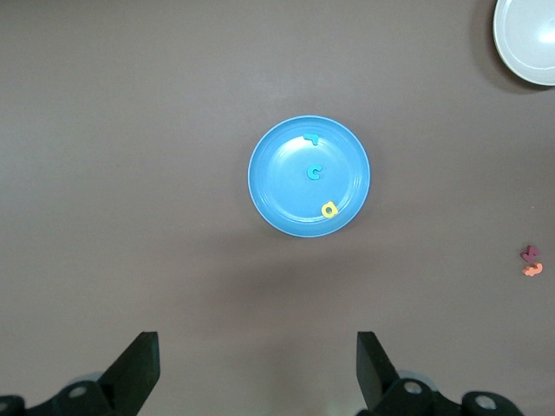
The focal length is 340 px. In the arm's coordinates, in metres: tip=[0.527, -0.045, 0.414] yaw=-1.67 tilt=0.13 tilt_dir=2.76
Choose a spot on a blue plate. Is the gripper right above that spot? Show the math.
Blue plate: pixel (269, 199)
Going straight down, the gripper lands at: (282, 197)
Offset right in the image ≈ -0.023 m
Offset up in the image ≈ -0.003 m
Image right, in the arm's axes = (cos(yaw), sin(yaw)) = (cos(-1.67), sin(-1.67)) = (-0.099, -0.995)
Image up, in the arm's axes = (-sin(yaw), cos(yaw)) = (0.995, -0.099)
Move = offset right × image right + offset up × image up = -0.023 × (-0.099, -0.995) + (-0.003) × (0.995, -0.099) = (-0.001, 0.023) m
New position = tip + move = (0.527, -0.045) + (-0.001, 0.023) = (0.526, -0.022) m
Distance to move = √((-0.001)² + 0.023²) = 0.023 m
Lined up (within 0.02 m)? 0.023 ≥ 0.02, so no
